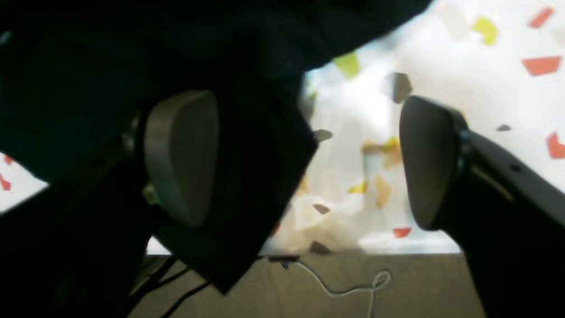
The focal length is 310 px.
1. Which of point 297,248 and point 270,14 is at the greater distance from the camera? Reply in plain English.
Looks like point 297,248.
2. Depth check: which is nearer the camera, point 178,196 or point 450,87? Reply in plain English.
Point 178,196 sits closer.
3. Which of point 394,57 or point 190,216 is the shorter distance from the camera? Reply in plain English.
point 190,216
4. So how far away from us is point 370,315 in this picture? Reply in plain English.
91.0 centimeters or so.
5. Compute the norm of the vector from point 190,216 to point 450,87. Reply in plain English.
It's about 11.5 centimeters.
